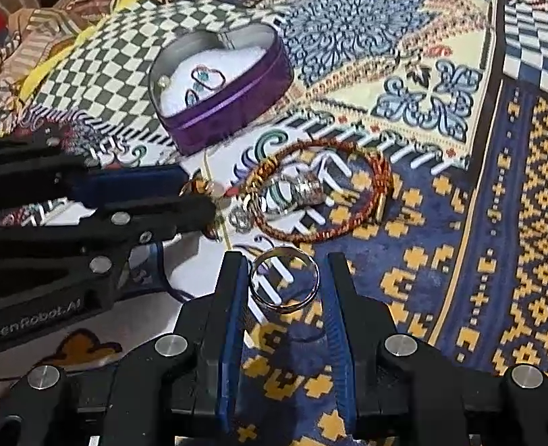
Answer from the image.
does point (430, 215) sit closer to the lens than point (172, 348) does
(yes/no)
No.
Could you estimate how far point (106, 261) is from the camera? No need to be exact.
The estimated depth of point (106, 261) from the camera is 133 mm.
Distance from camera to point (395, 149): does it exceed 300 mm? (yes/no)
No.
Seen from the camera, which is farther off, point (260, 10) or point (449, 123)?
Of point (260, 10) and point (449, 123), the camera is farther from point (260, 10).
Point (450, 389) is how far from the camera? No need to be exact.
The depth at point (450, 389) is 68 mm.
